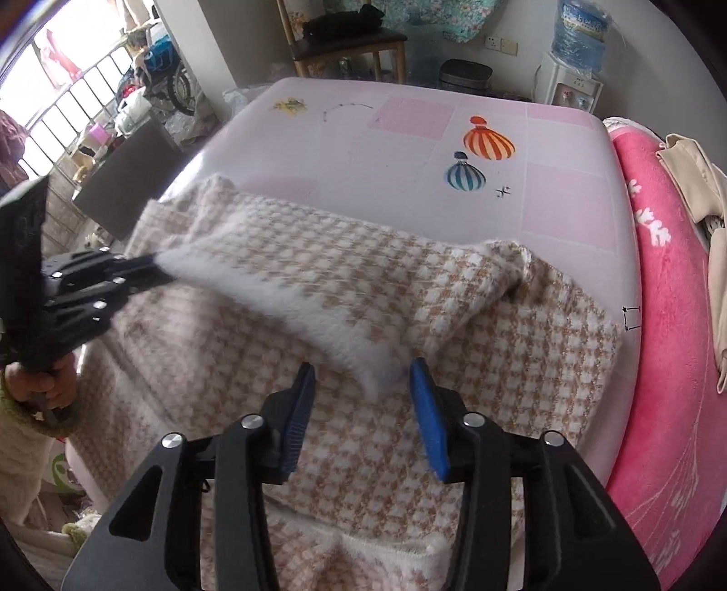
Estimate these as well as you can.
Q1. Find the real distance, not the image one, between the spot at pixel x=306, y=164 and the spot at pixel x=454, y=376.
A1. About 25.4 centimetres

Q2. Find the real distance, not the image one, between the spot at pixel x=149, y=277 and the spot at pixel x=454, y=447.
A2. About 21.4 centimetres

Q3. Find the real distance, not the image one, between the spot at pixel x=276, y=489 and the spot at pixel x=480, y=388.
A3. About 13.2 centimetres

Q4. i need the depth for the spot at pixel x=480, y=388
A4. About 14.3 centimetres

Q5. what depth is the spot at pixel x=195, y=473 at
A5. About 6.0 centimetres

